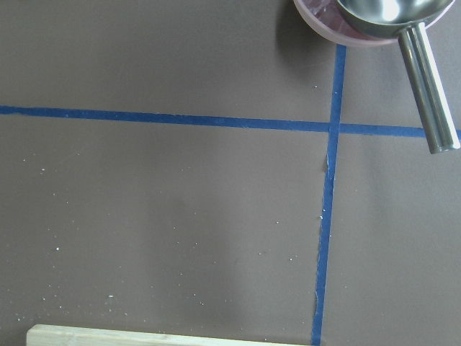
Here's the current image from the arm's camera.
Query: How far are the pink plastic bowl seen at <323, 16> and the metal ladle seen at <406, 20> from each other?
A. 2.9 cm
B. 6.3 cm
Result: B. 6.3 cm
